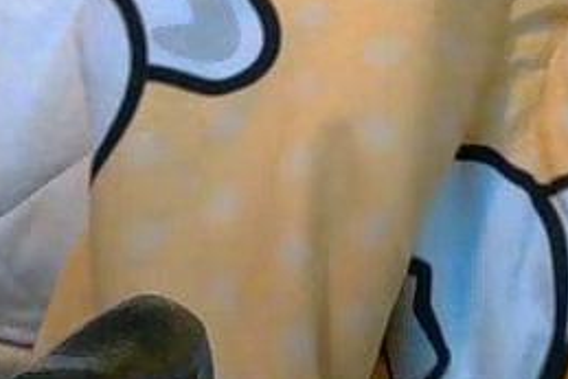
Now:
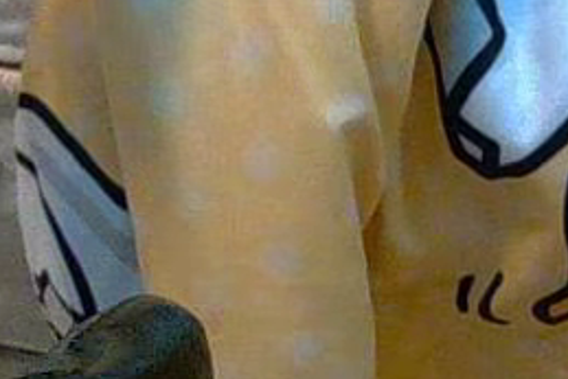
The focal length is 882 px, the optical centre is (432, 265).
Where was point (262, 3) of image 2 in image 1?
[237, 340]
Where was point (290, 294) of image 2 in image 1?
out of view
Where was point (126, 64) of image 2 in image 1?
hidden
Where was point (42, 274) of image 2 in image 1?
out of view
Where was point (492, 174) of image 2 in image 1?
out of view
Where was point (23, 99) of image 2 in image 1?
out of view
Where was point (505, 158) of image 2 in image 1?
out of view
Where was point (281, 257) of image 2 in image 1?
out of view
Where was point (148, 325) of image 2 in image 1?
on the gripper
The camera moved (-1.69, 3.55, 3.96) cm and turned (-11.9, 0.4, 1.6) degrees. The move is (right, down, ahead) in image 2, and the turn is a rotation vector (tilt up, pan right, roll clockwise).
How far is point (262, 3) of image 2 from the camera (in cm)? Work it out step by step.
Same point in image 1: (237, 340)
Lens distortion: small
Without the rotation = (237, 340) rotated by (11.9, -0.4, -1.6) degrees = (229, 162)
Shift in y = 162 − 3 = 159 px
Pixels from centre = 162 − 265 = -103 px
Depth = (focal length × move down − pixels from centre × move ahead) / shift = (882 × 3.55 − (-103) × 3.96) / 159 = (3131.1 − (-407.88)) / 159 = 3538.98 / 159 = 22.3 cm
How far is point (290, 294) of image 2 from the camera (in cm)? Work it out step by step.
Same point in image 1: out of view, so can't triangulate
Estimated depth ≈ 25.4 cm
